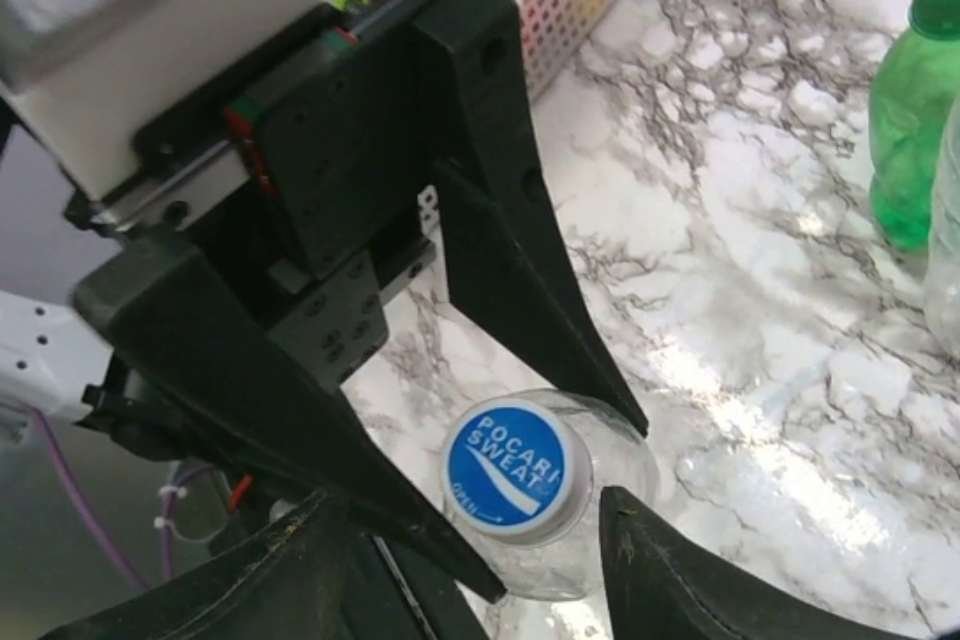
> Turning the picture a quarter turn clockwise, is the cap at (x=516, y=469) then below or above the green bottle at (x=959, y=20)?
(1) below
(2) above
(2) above
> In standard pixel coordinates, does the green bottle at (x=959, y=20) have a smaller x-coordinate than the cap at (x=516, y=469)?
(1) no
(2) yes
(1) no
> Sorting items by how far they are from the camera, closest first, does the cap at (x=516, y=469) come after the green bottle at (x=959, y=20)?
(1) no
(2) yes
(1) no
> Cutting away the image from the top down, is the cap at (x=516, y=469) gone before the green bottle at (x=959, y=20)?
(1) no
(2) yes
(1) no
